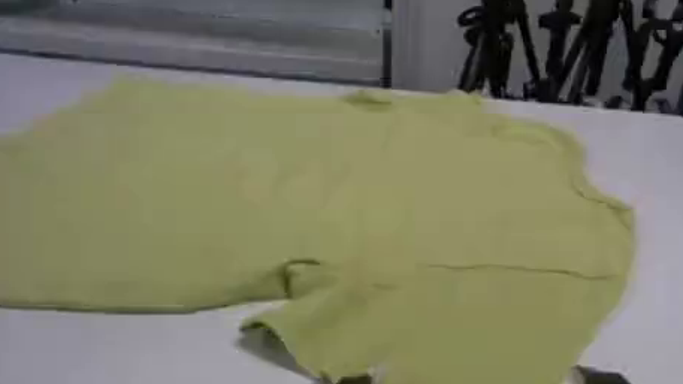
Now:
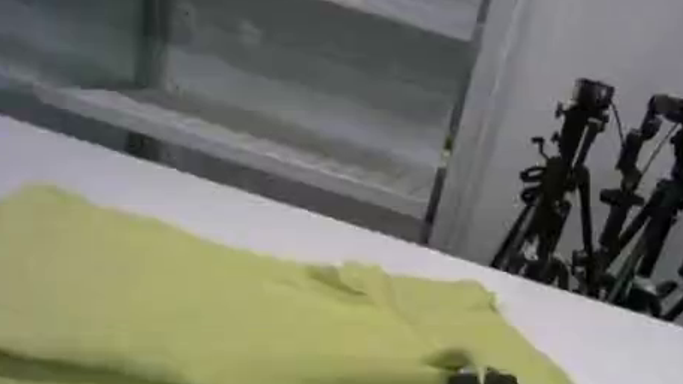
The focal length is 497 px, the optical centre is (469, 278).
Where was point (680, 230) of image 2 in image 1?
[618, 43]
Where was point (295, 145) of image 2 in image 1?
[231, 37]
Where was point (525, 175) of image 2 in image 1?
[462, 19]
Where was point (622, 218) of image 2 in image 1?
[562, 41]
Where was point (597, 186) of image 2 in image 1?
[533, 12]
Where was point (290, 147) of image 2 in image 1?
[228, 39]
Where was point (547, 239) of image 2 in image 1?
[497, 78]
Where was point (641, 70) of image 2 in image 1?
out of view
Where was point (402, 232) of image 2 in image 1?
hidden
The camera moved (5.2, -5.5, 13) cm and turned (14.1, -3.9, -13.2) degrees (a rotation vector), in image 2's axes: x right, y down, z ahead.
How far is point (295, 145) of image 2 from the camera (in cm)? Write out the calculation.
In image 1: (231, 37)
Lens distortion: small
Corrected for the turn = (231, 37) rotated by (-14.1, 3.9, 13.2) degrees = (331, 140)
Shift in x = 331 - 295 = 36 px
Pixels from centre = 331 - 469 = -138 px
Depth = (focal length · move right - pixels from centre · move ahead) / shift = (497 · 5.2 - (-138) · 13) / 36 = (2584.4 - (-1794)) / 36 = 4378.4 / 36 = 121.6 cm
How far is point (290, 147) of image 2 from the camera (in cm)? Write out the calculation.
In image 1: (228, 39)
Lens distortion: small
Corrected for the turn = (228, 39) rotated by (-14.1, 3.9, 13.2) degrees = (328, 141)
Shift in x = 328 - 290 = 38 px
Pixels from centre = 328 - 469 = -141 px
Depth = (focal length · move right - pixels from centre · move ahead) / shift = (497 · 5.2 - (-141) · 13) / 38 = (2584.4 - (-1833)) / 38 = 4417.4 / 38 = 116.2 cm
